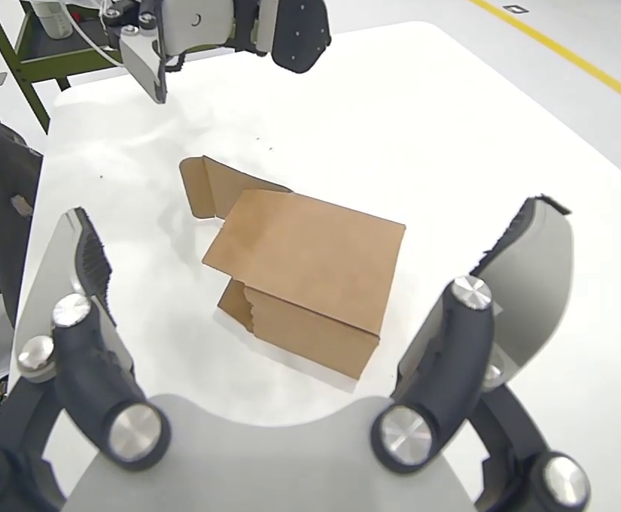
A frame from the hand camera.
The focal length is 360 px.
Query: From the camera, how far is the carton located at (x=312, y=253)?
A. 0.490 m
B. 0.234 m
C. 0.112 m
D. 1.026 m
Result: B
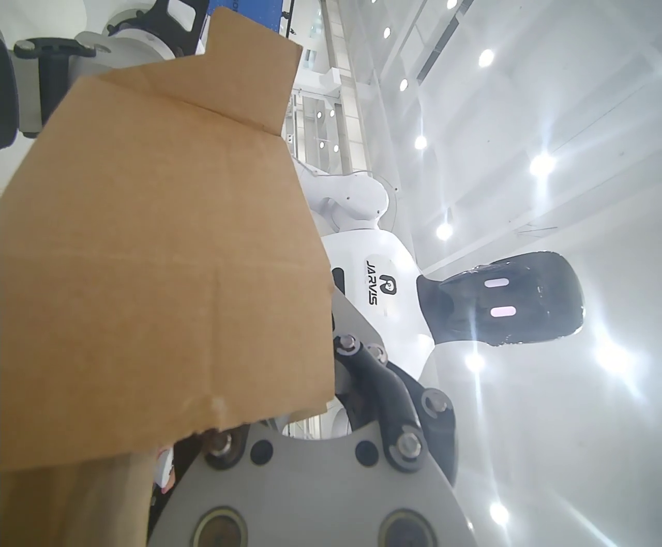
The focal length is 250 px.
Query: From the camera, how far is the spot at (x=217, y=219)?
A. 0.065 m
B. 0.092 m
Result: A
